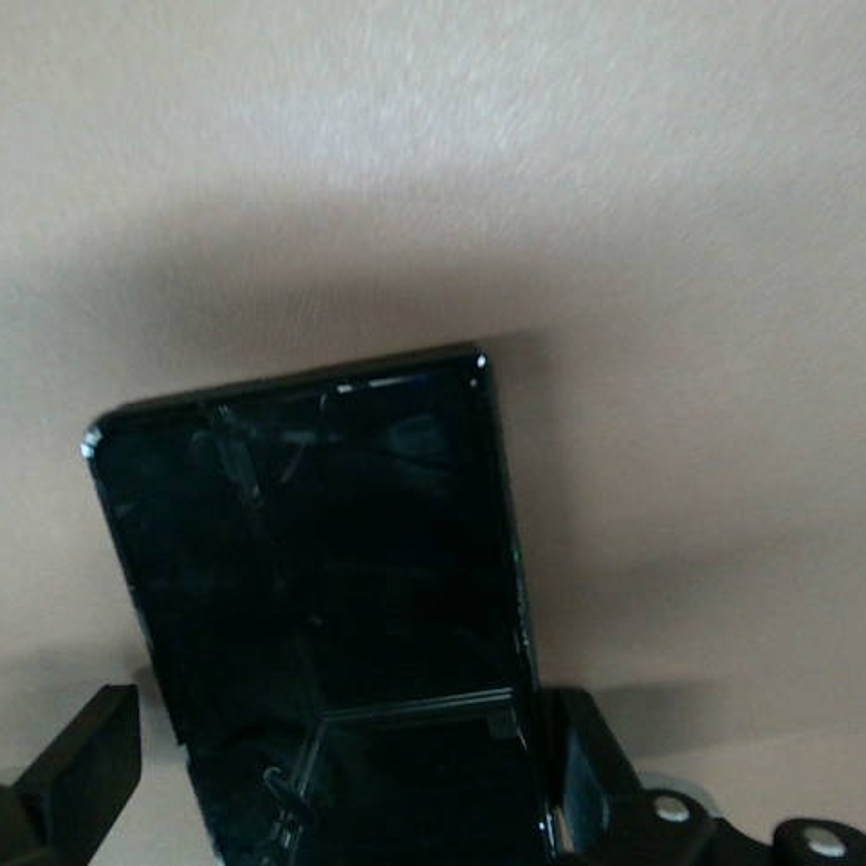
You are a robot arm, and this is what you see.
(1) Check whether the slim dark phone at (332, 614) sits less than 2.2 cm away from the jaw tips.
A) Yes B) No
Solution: B) No
